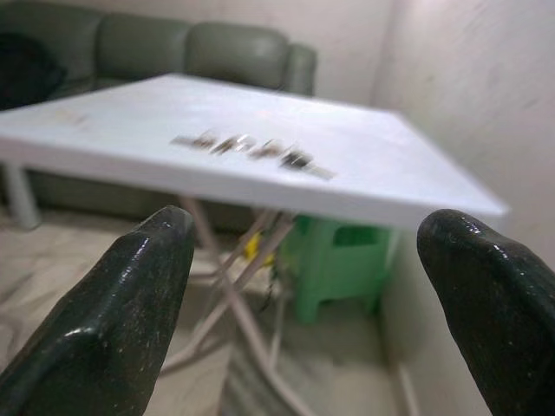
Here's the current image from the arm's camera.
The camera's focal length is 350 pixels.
- the spot at (134, 265) depth estimate: 7 cm
- direct distance the spot at (479, 233)–the spot at (538, 290): 2 cm
- closest to lens, the spot at (538, 290) or the spot at (186, 378): the spot at (538, 290)
- the spot at (239, 306) depth value: 78 cm
- spatial distance the spot at (268, 345) to the spot at (256, 384): 14 cm
- farthest of the spot at (479, 233) and the spot at (268, 345): the spot at (268, 345)
